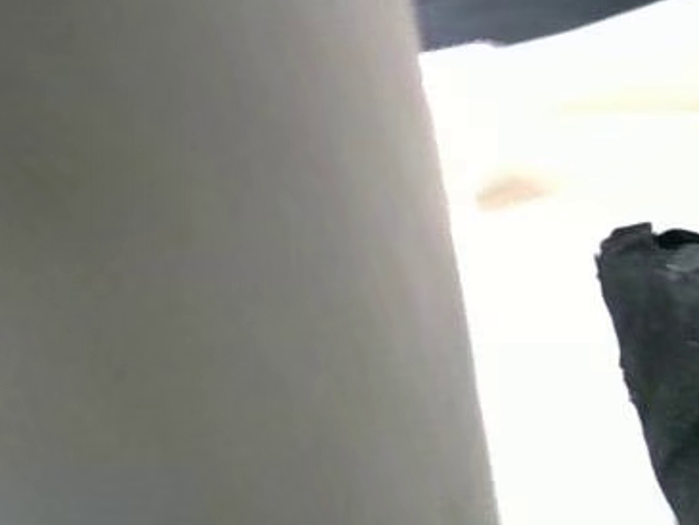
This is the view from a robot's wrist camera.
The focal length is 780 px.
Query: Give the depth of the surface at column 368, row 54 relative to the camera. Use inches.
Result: 2.0
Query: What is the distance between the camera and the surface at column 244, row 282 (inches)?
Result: 2.0
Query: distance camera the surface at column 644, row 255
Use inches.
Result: 3.6
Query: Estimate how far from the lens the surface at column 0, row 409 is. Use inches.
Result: 2.0
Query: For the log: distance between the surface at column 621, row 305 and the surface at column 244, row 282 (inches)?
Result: 2.3
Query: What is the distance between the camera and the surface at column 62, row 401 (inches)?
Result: 2.1
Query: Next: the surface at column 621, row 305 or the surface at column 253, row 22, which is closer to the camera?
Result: surface at column 253, row 22
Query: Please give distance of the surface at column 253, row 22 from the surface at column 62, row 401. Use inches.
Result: 1.1
